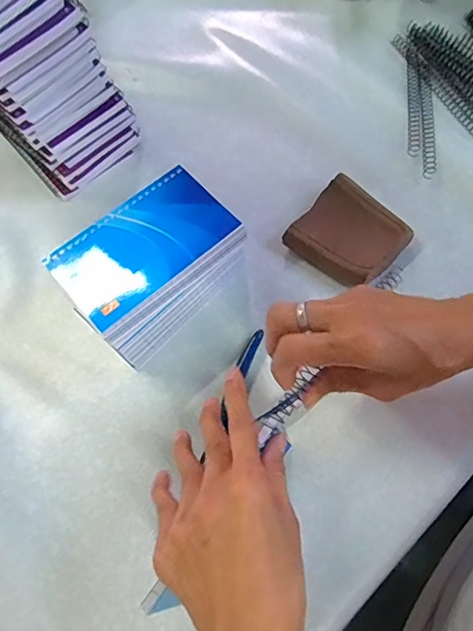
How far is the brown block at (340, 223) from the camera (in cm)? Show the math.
Endpoints: (310, 206), (387, 269)
Real size ≈ 8.8 cm
Apparent size = √((387 − 310)² + (269 − 206)²) = 99 px
Focal length ≈ 490 px
Distance = focal length × real size ÷ apparent size = 490 × 8.8 ÷ 99 = 43.6 cm
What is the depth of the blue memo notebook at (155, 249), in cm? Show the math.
Endpoints: (70, 299), (208, 192)
Real size ≈ 13.2 cm
Apparent size = √((208 − 70)² + (299 − 192)²) = 175 px
Distance = focal length × real size ÷ apparent size = 490 × 13.2 ÷ 175 = 37.0 cm
